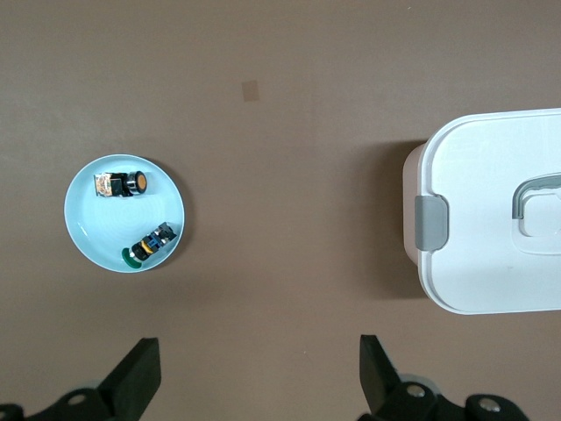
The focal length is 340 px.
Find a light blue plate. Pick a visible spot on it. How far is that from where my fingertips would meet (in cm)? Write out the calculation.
Where the fingertips would meet: pixel (261, 342), depth ≈ 16.4 cm
Light blue plate: pixel (103, 225), depth ≈ 54.0 cm
Ahead = object depth - fingertip depth = 54.0 - 16.4 = 37.6 cm
Right of the fingertips ≈ -27.6 cm
Down from the fingertips ≈ -4.4 cm
Distance = √(ahead² + right² + down²) = √(37.6² + (-27.6)² + (-4.4)²) = 46.8 cm
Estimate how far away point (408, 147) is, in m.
0.530
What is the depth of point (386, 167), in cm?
53.4
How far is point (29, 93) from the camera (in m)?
0.514
